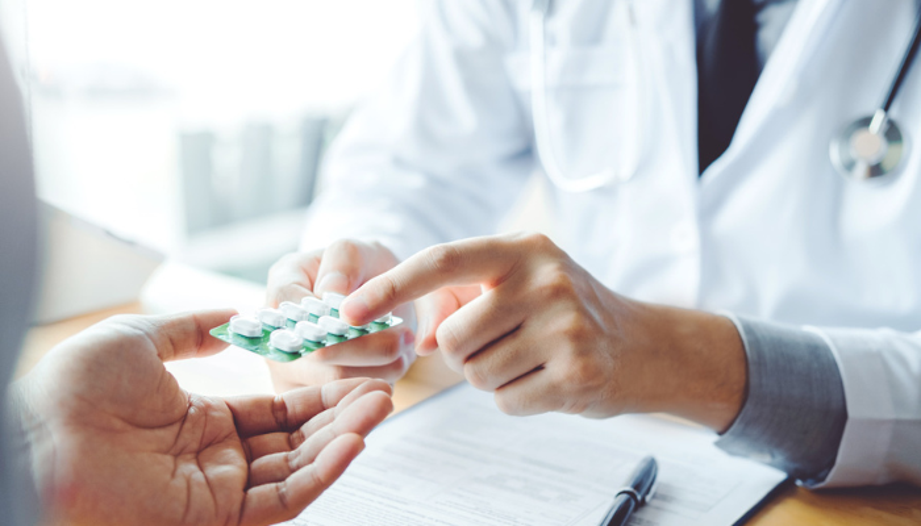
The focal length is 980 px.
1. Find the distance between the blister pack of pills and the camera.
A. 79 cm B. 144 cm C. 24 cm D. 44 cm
D
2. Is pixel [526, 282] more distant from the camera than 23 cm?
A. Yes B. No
A
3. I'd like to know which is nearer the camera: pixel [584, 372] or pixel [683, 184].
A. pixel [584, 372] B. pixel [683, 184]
A
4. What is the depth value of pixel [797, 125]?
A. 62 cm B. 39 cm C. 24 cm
A
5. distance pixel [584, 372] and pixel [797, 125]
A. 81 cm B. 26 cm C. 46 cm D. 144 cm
B
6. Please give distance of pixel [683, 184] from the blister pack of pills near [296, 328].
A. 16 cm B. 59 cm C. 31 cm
C
